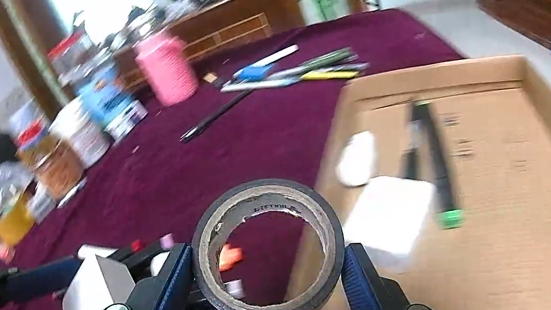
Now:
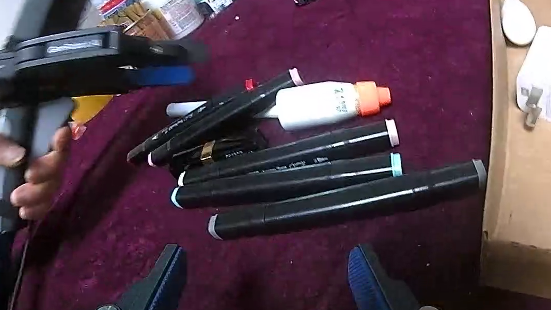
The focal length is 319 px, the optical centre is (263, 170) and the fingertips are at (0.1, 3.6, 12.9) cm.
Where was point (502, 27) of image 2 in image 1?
[338, 173]
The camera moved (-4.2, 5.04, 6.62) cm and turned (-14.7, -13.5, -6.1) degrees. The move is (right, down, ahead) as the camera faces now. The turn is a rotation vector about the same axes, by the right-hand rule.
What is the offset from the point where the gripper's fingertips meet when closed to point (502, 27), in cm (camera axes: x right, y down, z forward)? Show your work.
Match in image 1: (338, 173)
Lens distortion: too large to triangulate
Estimated depth ≈ 15.9 cm
Right of the camera ≈ 16.8 cm
Down from the camera ≈ -10.1 cm
Offset = (right, down, depth) - fingertips = (16.8, -10.1, 15.9) - (0.1, 3.6, 12.9) = (16.7, -13.7, 3.0) cm
Is that point where the fingertips would close? no
